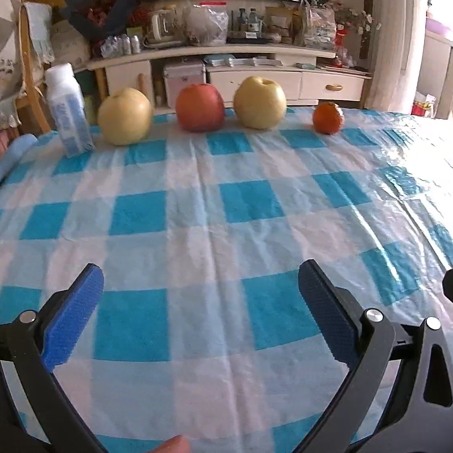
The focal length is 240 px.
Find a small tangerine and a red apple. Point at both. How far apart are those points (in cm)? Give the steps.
Small tangerine: pixel (328, 118), depth ≈ 31.8 cm
Red apple: pixel (200, 107), depth ≈ 31.7 cm
Difference in the image plane ≈ 19.3 cm
Depth difference = 31.8 - 31.7 = 0.1 cm
Straight-line distance = √(difference in the image plane² + depth difference²) = √(19.3² + 0.1²) = 19.3 cm
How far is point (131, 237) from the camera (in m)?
0.21
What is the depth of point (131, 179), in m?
0.27
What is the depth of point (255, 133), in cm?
33.8
